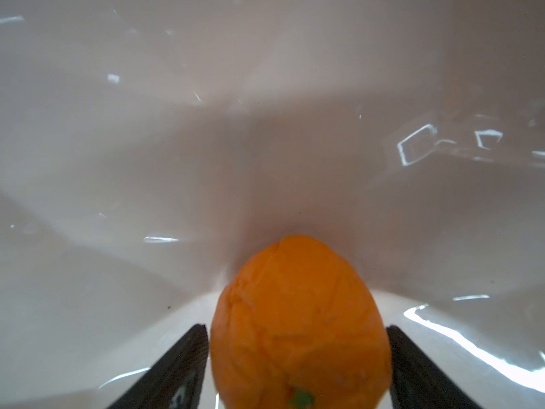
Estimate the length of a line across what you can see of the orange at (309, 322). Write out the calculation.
Actual span: about 5.8 cm
Endpoints: (212, 322), (382, 322)
Span in pixels = 382 - 212 = 170 px
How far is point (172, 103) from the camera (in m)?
0.07
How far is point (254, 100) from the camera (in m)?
0.08
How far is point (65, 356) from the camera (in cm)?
9.0
